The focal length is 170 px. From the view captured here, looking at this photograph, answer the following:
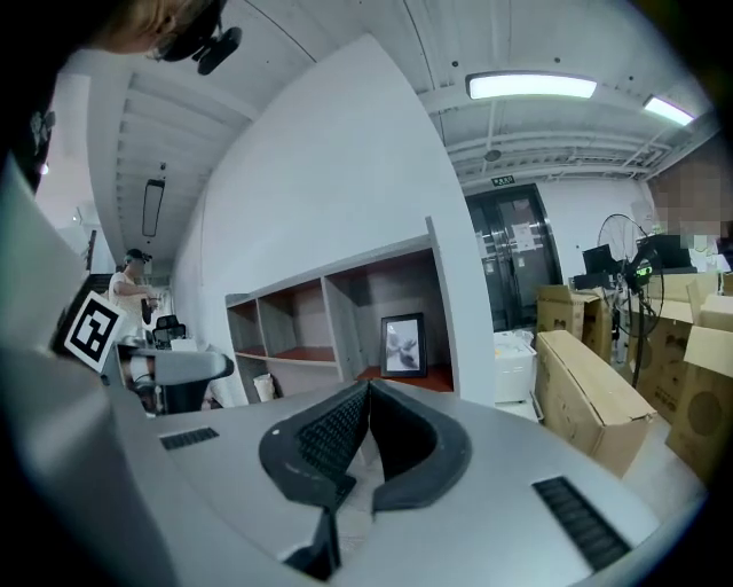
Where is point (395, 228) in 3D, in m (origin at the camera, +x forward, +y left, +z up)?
(0.448, -0.072, 0.175)

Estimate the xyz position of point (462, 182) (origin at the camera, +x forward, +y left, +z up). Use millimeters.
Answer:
(2228, -1449, 1723)

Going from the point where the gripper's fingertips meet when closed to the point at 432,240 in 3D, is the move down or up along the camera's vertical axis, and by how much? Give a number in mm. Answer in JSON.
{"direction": "up", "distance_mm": 147}

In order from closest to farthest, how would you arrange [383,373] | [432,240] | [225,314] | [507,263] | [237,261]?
[432,240], [383,373], [237,261], [225,314], [507,263]

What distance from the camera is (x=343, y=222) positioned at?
51.8cm

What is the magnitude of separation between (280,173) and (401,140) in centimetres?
57.4

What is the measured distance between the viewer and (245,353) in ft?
1.931

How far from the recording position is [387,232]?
45.7cm

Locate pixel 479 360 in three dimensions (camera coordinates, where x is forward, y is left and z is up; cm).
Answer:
(36.5, -26.9, -16.4)

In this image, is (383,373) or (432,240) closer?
(432,240)

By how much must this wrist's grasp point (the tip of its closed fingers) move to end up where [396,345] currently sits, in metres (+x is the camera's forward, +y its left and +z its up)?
(0.314, -0.077, -0.078)

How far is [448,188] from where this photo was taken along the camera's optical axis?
383 mm

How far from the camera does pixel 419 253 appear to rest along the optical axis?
0.326 meters

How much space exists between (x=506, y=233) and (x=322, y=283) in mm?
3454

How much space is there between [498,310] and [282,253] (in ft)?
10.933

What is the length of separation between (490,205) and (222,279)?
3.856 metres

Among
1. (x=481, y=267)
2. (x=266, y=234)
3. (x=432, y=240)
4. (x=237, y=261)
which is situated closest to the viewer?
(x=432, y=240)

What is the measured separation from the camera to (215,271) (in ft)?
3.309

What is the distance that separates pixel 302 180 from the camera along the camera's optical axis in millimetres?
594

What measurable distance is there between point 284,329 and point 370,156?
2.195ft

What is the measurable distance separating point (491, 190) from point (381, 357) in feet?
11.790

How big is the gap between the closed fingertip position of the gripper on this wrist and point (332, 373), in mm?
524

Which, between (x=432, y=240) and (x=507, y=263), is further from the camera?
(x=507, y=263)

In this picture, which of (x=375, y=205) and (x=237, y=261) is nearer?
(x=375, y=205)

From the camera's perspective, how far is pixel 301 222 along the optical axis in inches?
23.45

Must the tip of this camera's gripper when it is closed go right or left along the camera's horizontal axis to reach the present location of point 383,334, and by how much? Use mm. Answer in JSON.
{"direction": "right", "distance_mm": 45}

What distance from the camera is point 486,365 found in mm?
357
